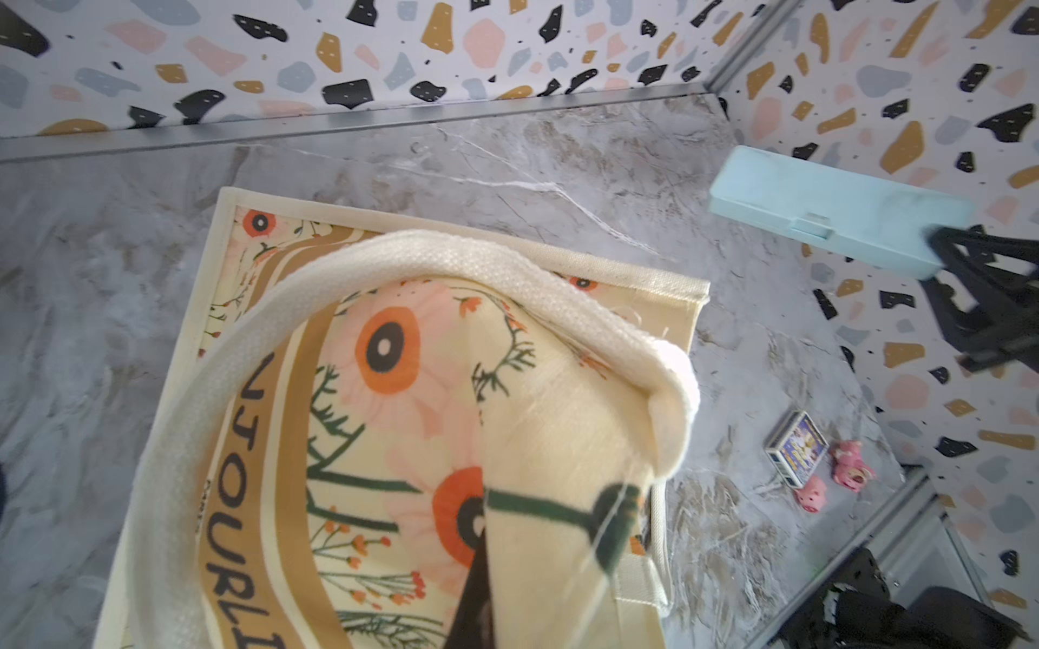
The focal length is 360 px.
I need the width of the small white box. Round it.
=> Something like 8 cm.
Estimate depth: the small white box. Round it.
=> It's roughly 52 cm from the lens.
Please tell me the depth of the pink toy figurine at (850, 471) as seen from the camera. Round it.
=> I'd say 53 cm.
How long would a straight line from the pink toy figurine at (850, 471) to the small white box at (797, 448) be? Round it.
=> Around 10 cm.
